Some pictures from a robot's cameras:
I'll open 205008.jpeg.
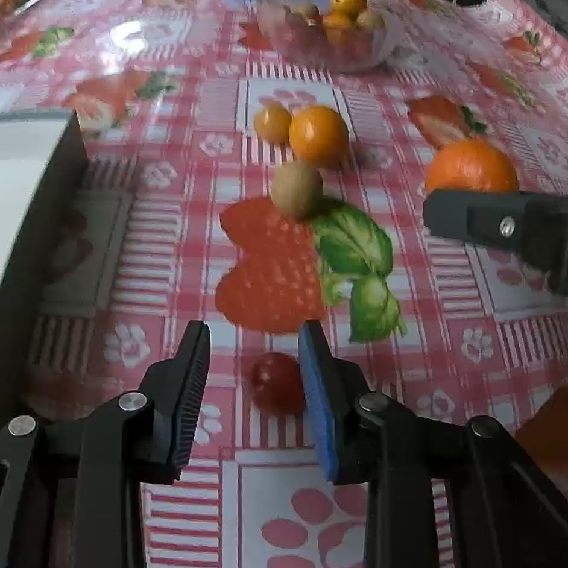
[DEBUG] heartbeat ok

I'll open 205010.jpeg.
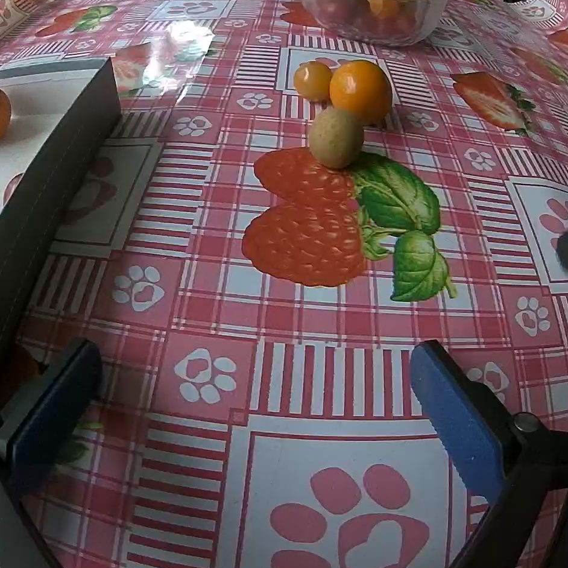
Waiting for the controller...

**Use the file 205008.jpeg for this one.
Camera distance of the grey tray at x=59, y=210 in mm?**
161 mm.

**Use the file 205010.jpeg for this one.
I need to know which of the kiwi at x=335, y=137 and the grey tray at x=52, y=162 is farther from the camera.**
The kiwi.

